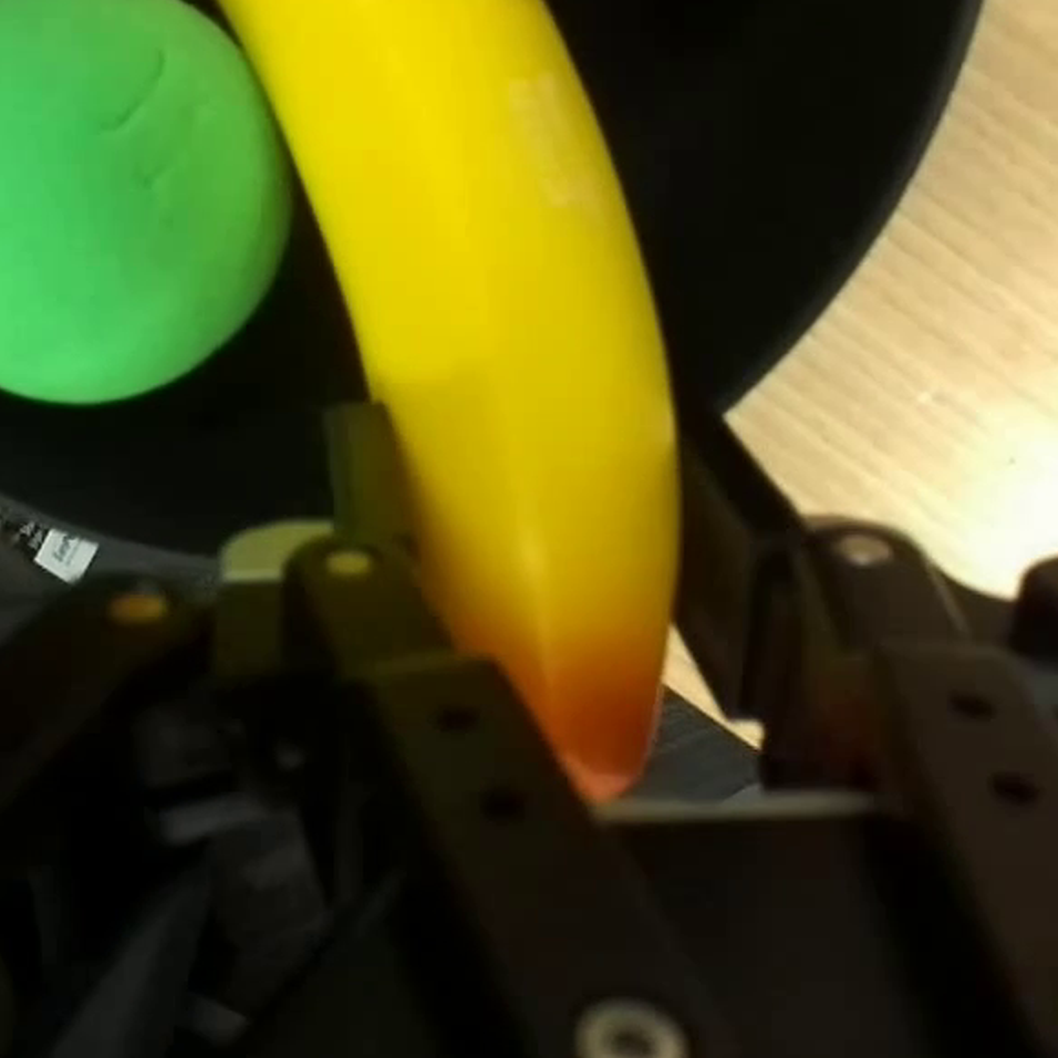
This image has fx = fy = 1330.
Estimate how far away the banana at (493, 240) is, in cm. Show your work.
True size ≈ 3.5 cm
Opposite edges: (347, 301), (620, 188)
Apparent size = √((620 - 347)² + (301 - 188)²) = 295 px
Distance from the camera = focal length × true size / apparent size = 1330 × 3.5 / 295 = 15.8 cm
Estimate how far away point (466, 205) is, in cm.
15.2
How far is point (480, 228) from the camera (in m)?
0.152
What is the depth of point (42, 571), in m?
1.266
